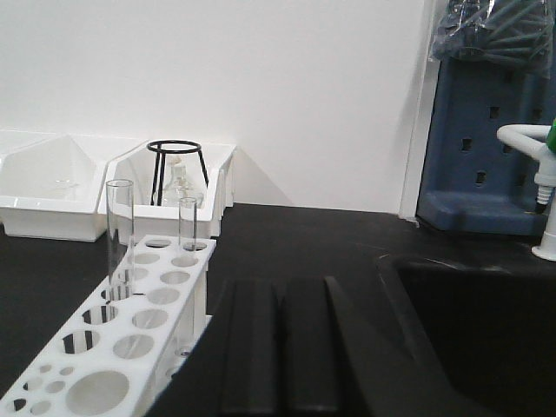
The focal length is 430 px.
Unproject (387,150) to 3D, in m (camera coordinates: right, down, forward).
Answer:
(0.197, -0.081, 0.783)

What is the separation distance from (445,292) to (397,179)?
24.9 centimetres

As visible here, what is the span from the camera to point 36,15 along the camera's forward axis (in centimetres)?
73.5

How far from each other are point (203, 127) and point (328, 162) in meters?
0.237

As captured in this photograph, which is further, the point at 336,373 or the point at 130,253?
the point at 130,253

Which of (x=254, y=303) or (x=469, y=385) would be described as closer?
(x=254, y=303)

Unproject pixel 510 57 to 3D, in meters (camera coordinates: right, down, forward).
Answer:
(0.343, -0.205, 0.646)

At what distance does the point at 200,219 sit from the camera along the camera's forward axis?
22.75 inches

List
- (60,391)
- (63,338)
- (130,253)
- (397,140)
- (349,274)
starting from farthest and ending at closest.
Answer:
1. (397,140)
2. (349,274)
3. (130,253)
4. (63,338)
5. (60,391)

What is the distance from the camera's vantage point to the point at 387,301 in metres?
0.517

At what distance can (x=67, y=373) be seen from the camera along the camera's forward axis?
0.243 m

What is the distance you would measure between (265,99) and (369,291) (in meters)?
0.392

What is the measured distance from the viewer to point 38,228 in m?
0.616

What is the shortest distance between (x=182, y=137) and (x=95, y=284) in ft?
1.153

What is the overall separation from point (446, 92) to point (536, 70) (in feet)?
0.418

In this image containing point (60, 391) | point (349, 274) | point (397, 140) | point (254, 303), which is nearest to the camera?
point (254, 303)

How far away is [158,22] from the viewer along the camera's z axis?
0.731 metres

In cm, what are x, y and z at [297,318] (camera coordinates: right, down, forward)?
(0.4, 2.7, 9.4)

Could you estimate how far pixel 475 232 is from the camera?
69.7 cm

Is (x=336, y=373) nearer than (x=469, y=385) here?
Yes

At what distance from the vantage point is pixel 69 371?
0.798ft

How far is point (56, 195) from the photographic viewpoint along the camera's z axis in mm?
744

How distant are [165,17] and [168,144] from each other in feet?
0.711
